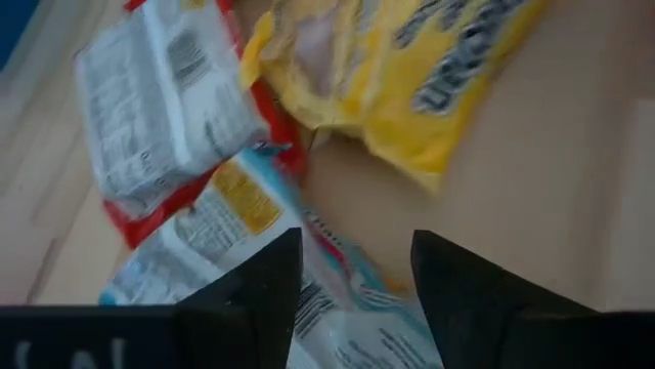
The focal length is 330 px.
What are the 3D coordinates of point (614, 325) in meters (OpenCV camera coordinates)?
(0.033, 0.016, 0.039)

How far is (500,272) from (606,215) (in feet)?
0.34

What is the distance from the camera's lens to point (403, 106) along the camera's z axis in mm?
130

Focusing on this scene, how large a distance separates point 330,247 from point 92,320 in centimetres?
9.8

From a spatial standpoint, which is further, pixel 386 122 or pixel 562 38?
pixel 562 38

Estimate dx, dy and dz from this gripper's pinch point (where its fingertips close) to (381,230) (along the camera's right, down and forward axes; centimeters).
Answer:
(1.5, 0.1, 5.0)

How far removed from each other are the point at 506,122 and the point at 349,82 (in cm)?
8.1

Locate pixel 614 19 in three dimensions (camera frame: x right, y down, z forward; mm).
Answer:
(137, -81, 158)

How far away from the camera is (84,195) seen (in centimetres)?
20.5

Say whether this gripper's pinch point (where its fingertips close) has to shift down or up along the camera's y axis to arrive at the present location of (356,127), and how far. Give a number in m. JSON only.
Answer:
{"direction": "up", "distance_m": 0.044}

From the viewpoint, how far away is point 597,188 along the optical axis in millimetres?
143

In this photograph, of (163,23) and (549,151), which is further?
(163,23)

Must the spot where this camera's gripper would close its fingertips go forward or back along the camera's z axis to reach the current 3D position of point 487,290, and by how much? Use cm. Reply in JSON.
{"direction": "back", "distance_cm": 4.5}

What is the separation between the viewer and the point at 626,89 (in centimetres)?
14.9

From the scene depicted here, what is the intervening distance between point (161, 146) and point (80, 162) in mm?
94

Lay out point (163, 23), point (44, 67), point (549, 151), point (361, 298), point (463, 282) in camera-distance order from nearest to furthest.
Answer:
point (463, 282) < point (361, 298) < point (549, 151) < point (163, 23) < point (44, 67)

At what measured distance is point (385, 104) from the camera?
13.2cm

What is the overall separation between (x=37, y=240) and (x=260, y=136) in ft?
0.55

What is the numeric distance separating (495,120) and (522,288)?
0.12 metres

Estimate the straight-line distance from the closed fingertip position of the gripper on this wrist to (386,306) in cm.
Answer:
3.5

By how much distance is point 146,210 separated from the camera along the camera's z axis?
6.74 inches

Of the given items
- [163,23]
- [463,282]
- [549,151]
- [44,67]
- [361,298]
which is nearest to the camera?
[463,282]

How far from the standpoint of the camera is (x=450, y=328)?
78 millimetres

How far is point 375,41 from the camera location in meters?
0.14

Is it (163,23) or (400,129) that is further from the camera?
(163,23)

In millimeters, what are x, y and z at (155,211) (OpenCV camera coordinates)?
(-91, 12, 172)

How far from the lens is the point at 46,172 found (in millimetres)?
217
